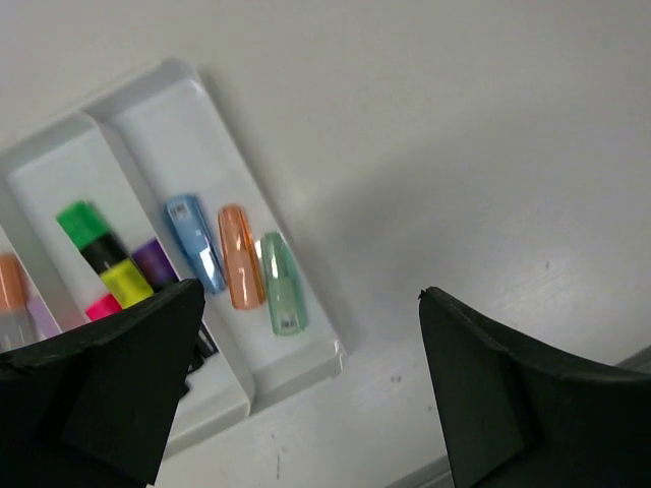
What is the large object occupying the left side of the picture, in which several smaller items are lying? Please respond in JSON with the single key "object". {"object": "white tray with compartments"}
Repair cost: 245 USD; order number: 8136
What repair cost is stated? 245 USD
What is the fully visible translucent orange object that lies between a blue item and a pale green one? It appears to be an orange highlighter.
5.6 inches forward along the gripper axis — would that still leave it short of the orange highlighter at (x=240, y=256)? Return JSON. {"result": false}
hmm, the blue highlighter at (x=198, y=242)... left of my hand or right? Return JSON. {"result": "left"}
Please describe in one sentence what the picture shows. The picture shows a white compartmented tray holding colourful highlighters or markers on a pale surface, with two dark gripper fingers in the foreground.
